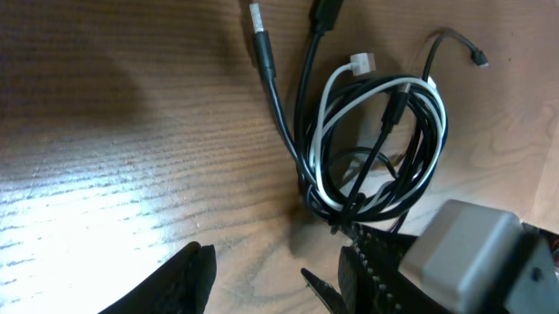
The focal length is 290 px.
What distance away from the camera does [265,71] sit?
0.157 metres

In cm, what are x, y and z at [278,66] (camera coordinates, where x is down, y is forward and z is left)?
(-5.1, 16.5, 0.1)

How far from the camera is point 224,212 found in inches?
6.62

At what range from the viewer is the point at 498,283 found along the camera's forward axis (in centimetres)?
8.7

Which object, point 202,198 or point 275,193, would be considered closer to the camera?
point 202,198

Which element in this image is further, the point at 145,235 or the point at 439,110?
the point at 439,110

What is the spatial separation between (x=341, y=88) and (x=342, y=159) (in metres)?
0.056

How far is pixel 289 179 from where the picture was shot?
0.193m

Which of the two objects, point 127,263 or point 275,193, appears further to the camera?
point 275,193

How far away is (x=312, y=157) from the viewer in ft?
0.609

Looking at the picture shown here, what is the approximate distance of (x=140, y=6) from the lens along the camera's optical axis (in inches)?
4.60

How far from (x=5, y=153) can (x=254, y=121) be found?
10.5cm

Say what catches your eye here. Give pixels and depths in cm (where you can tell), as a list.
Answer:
- cables (339, 207)
- wooden table (106, 147): 12.2 cm
- white cable (319, 122)

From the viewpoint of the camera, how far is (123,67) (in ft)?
0.389

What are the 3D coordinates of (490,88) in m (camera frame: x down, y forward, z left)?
(-0.087, 0.373, -0.271)

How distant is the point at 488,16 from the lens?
313mm

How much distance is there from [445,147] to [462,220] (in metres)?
0.262

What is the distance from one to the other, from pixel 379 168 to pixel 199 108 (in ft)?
0.574
